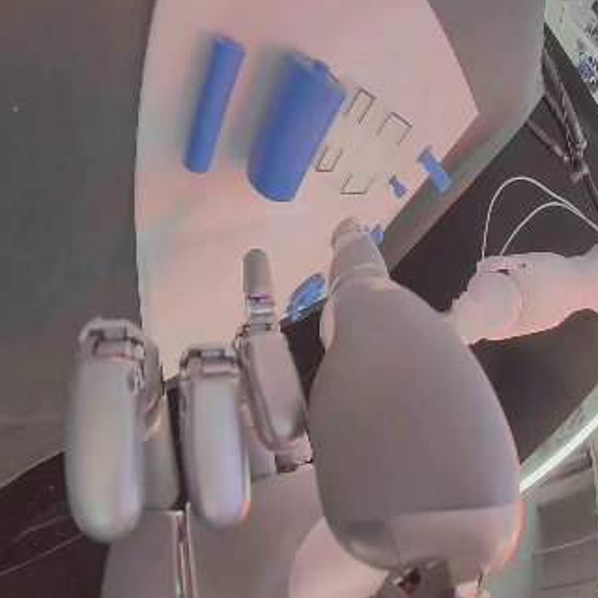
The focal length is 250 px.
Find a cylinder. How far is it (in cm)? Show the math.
Location: (305, 101)
Opposite edges: (269, 199), (320, 62)
Size in the image = √((320 − 269)² + (199 − 62)²) = 146 px
Actual size ≈ 6.3 cm
Distance from the camera = focal length × actual size / size in the image = 250 × 6.3 / 146 = 10.8 cm
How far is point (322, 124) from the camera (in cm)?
10.9
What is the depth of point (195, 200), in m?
0.13
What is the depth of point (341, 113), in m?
0.14
